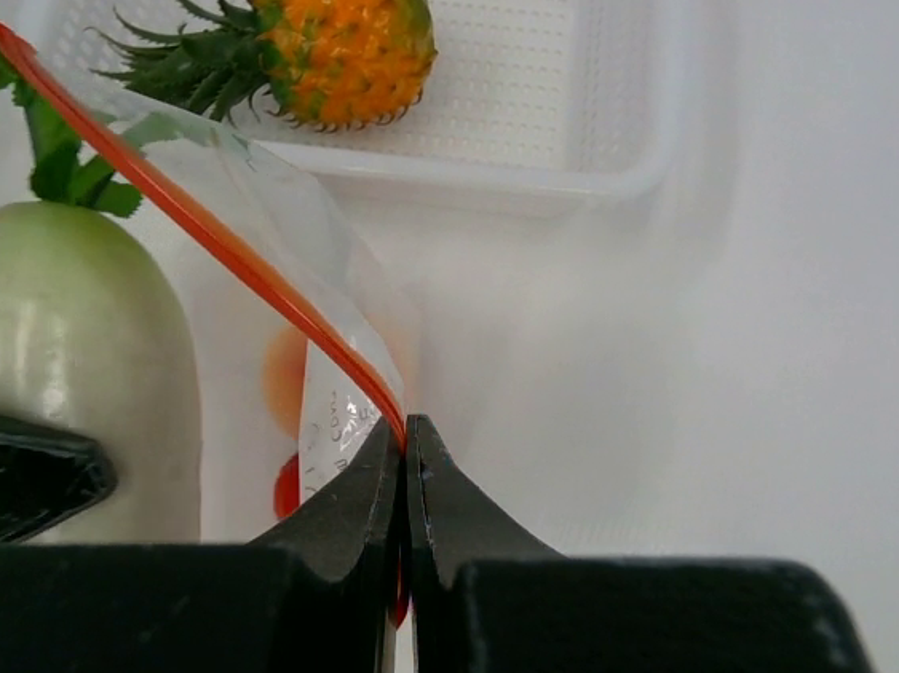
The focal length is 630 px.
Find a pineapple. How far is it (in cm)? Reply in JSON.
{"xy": [332, 31], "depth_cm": 33.2}
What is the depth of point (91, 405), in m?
0.126
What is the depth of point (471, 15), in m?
0.448
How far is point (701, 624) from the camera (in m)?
0.032
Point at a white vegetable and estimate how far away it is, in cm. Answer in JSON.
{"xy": [53, 322], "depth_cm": 12.3}
